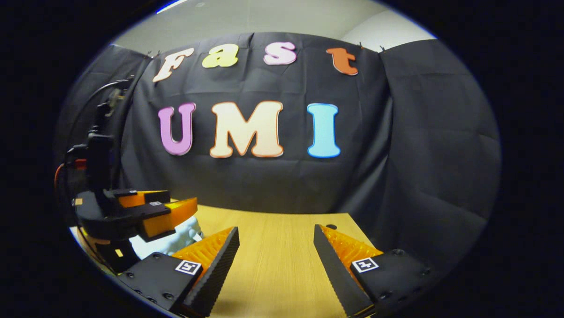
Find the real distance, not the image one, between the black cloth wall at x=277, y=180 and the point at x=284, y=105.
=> 42.9cm
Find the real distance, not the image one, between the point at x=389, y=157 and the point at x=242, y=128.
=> 84.2cm
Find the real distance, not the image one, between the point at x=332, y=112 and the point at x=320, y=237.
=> 72.5cm
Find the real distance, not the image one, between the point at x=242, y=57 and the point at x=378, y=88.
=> 86.6cm
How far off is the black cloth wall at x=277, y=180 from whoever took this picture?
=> 72.8cm
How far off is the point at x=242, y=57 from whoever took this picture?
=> 69.2cm
